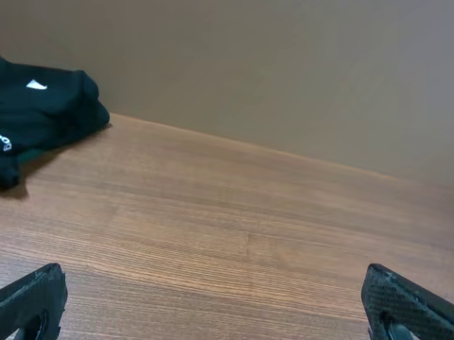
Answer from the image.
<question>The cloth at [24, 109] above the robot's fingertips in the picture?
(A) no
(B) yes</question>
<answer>B</answer>
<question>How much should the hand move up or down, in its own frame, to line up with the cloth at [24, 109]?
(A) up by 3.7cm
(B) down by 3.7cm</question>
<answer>B</answer>
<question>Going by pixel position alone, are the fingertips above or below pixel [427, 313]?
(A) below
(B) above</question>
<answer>B</answer>
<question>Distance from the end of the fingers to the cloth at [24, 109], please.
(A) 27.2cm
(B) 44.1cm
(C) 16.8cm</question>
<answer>B</answer>
